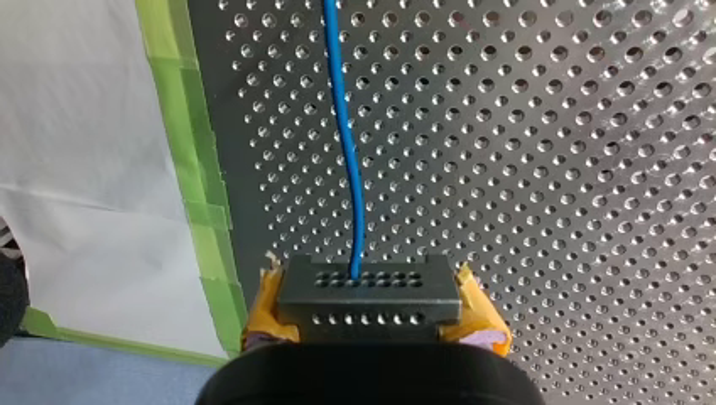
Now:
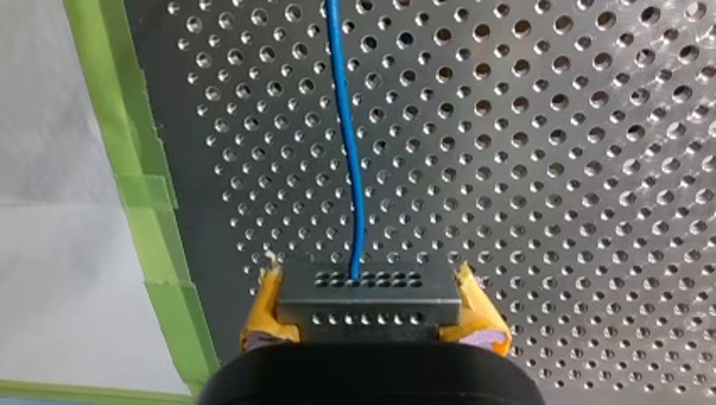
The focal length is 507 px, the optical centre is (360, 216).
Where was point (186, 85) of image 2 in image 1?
[248, 146]
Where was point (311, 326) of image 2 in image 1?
moved
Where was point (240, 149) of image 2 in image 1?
[287, 196]
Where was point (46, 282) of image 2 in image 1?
[117, 265]
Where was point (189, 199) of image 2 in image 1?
[242, 225]
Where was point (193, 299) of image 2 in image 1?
[238, 294]
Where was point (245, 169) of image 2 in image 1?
[289, 209]
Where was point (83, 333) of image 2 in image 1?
[144, 305]
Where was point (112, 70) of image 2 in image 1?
[189, 127]
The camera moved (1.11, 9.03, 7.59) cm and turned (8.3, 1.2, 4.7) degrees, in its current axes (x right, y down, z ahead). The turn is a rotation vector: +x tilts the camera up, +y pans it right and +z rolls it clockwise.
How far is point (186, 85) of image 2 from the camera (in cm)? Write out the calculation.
Match in image 1: (248, 146)
Lens distortion: small
Corrected for the turn = (248, 146) rotated by (-8.3, -1.2, -4.7) degrees = (235, 229)
Parallax in y = 229 - 85 = 144 px
Pixels from centre = 229 - 216 = 13 px
Depth = (focal length * move down - pixels from centre * move ahead) / parallax = (507 * 9.03 - 13 * 7.59) / 144 = (4578.21 - 98.67) / 144 = 4479.54 / 144 = 31.1 cm
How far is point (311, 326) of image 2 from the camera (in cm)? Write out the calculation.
Match in image 1: it moved, so can't triangulate
Depth ~ 11.7 cm
